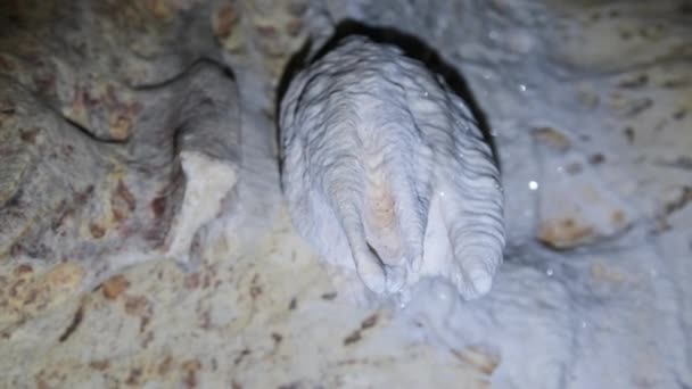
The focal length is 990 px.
Query: what is distance of the spot at pixel x=600, y=238 to the camera
A. 270 cm
B. 128 cm
Result: B
Query: Which sits in front relative to the camera, the spot at pixel x=512, y=253 or the white rock near x=389, y=172?
A. the spot at pixel x=512, y=253
B. the white rock near x=389, y=172
Result: B
Query: In this picture, how far from the camera is the spot at pixel x=331, y=112?
A. 113 cm
B. 190 cm
Result: A
